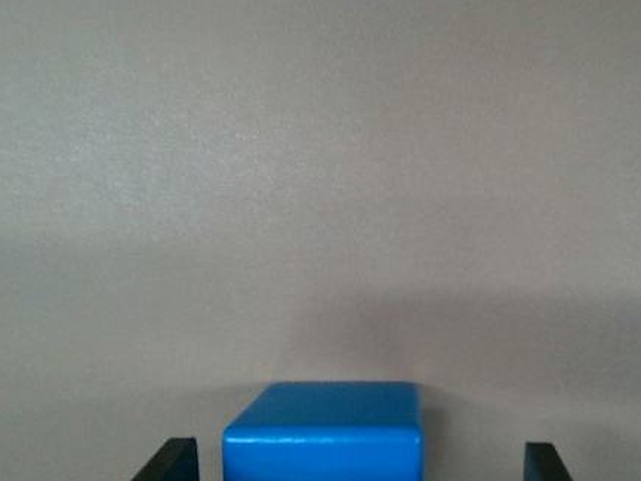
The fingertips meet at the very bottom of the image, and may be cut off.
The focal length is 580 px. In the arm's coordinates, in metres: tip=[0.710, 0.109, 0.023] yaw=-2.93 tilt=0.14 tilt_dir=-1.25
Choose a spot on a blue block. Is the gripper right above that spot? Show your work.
Blue block: at (323, 458)
Going straight down, the gripper lands at: (367, 457)
Gap right in the image ~ -0.010 m
Gap up in the image ~ 0.007 m
Image right, in the arm's axes = (cos(yaw), sin(yaw)) = (cos(-2.93), sin(-2.93)) = (-0.978, -0.210)
Image up, in the arm's axes = (-sin(yaw), cos(yaw)) = (0.210, -0.978)
Move = gap right * image right + gap up * image up = -0.010 * (-0.978, -0.210) + 0.007 * (0.210, -0.978) = (0.011, -0.005) m
New position = tip + move = (0.710, 0.109) + (0.011, -0.005) = (0.721, 0.104) m
Distance to move = sqrt(0.011**2 + (-0.005)**2) = 0.012 m
Lined up (within 0.02 m)? 0.012 < 0.02, so yes
